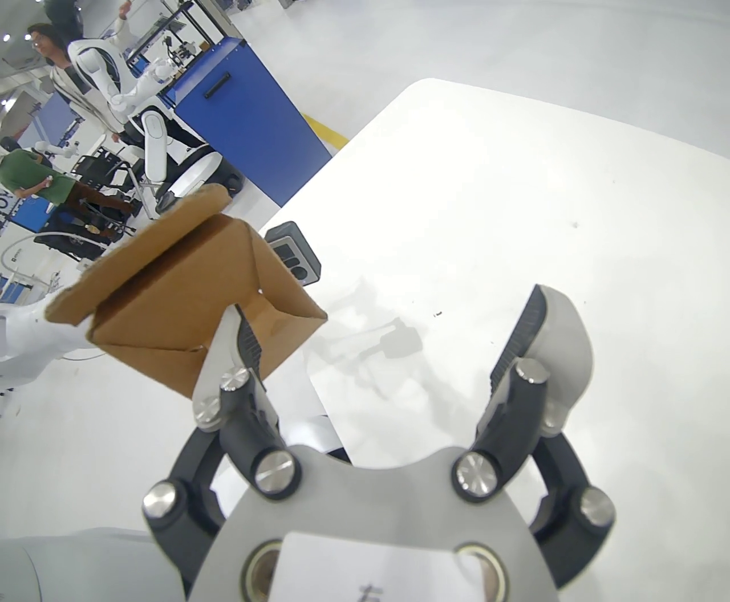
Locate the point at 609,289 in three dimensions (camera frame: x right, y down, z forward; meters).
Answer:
(0.259, 0.002, 0.305)

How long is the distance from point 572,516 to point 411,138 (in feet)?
2.032

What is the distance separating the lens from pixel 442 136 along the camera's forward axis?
0.525 meters

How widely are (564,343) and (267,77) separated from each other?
1.471m

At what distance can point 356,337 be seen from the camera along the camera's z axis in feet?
1.358

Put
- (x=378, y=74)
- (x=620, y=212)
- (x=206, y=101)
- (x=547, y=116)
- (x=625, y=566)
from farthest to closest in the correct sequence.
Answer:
(x=378, y=74) → (x=206, y=101) → (x=547, y=116) → (x=620, y=212) → (x=625, y=566)

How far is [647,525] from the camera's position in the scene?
21.3 centimetres

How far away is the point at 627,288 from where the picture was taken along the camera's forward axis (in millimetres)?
299

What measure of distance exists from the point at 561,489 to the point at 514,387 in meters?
0.028

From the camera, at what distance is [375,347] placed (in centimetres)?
39.4

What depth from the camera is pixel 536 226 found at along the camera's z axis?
0.372 meters

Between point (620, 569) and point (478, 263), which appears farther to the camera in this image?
point (478, 263)

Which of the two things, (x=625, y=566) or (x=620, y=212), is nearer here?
(x=625, y=566)

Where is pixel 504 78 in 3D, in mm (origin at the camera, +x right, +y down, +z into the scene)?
(723, -1213, 1544)

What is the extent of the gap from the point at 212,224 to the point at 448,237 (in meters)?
0.353

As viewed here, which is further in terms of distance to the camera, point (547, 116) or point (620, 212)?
point (547, 116)

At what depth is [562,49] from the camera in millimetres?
1453

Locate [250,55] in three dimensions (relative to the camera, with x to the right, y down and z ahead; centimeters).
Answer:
(-51.9, -93.7, 103.2)

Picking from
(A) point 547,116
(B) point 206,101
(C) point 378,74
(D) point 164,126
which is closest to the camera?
(A) point 547,116

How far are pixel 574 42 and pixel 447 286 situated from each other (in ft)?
6.567

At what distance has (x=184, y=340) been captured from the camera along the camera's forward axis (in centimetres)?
13.3

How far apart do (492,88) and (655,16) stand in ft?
3.019

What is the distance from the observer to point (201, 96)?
1.030 m
